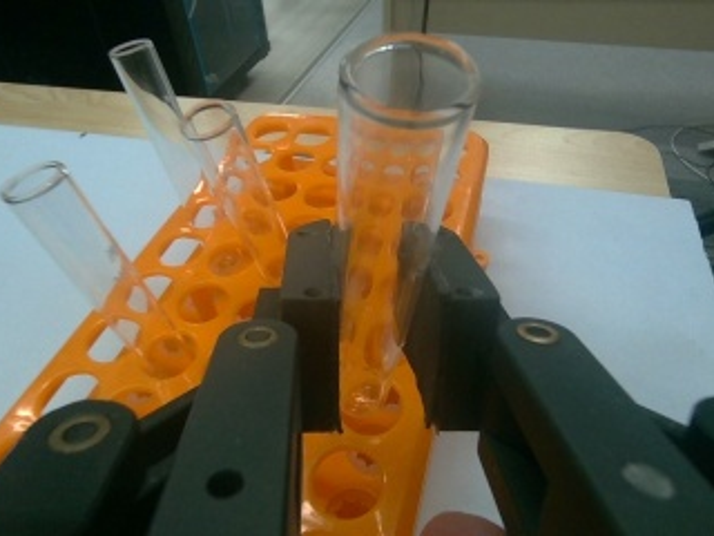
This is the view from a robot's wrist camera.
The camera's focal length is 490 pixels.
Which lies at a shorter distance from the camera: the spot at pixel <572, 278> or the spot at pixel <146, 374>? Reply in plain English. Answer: Looking at the spot at pixel <572, 278> and the spot at pixel <146, 374>, what sits nearer the lens is the spot at pixel <146, 374>.
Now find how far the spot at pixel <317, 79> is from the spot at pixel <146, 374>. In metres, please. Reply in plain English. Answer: Straight-line distance, the spot at pixel <146, 374> to the spot at pixel <317, 79>: 2.00 metres.
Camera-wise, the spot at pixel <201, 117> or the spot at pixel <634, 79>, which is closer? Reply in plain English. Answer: Between the spot at pixel <201, 117> and the spot at pixel <634, 79>, the lens is nearest to the spot at pixel <201, 117>.
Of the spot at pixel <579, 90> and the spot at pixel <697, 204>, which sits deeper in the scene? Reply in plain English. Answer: Comparing how far the spot at pixel <579, 90> and the spot at pixel <697, 204> are from the camera, the farther is the spot at pixel <579, 90>.
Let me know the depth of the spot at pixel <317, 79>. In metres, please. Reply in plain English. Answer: The spot at pixel <317, 79> appears at a camera distance of 1.97 metres.
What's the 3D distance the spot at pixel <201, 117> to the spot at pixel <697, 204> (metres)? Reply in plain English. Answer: The distance of the spot at pixel <201, 117> from the spot at pixel <697, 204> is about 1.54 metres.
